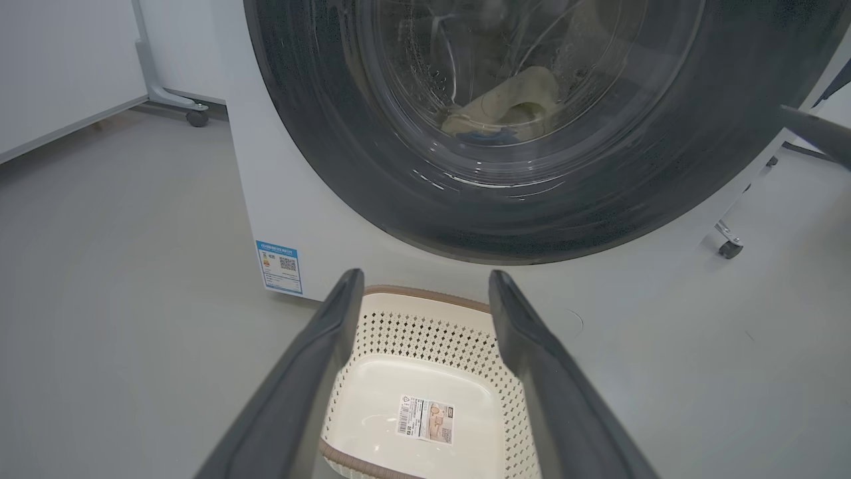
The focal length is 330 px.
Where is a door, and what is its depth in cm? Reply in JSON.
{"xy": [371, 167], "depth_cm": 34.7}
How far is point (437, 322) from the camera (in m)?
0.491
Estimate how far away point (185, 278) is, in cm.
59.2
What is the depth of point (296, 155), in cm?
38.4
